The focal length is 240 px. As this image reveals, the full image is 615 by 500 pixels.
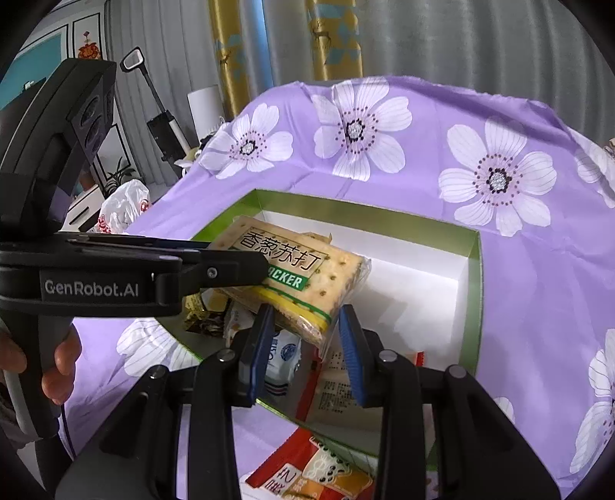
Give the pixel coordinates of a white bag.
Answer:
(123,207)

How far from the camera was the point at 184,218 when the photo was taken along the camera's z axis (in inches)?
15.32

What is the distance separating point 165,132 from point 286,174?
1052 mm

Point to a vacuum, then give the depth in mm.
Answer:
(161, 127), 975 mm

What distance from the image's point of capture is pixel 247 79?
32.69 inches

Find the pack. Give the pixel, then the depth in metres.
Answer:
[291, 269], 0.130 metres

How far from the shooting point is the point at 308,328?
0.11m

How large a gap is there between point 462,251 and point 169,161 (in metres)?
1.44

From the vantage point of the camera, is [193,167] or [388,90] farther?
[193,167]

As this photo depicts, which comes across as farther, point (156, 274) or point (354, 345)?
point (354, 345)

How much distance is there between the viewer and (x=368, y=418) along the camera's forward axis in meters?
0.13

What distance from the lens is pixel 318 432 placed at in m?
0.09

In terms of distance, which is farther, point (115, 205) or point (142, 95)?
point (142, 95)

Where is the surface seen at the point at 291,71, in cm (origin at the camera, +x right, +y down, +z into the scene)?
(-7.6, -76.5, 78.7)

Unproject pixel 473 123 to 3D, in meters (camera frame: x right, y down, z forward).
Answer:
(0.298, -0.232, 0.302)

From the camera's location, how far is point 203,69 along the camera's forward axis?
2.991ft

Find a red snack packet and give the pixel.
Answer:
[315,469]

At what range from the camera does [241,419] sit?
0.15 metres

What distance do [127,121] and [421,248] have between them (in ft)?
8.11

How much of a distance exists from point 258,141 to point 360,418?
607 mm

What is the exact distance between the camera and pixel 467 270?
19.1cm
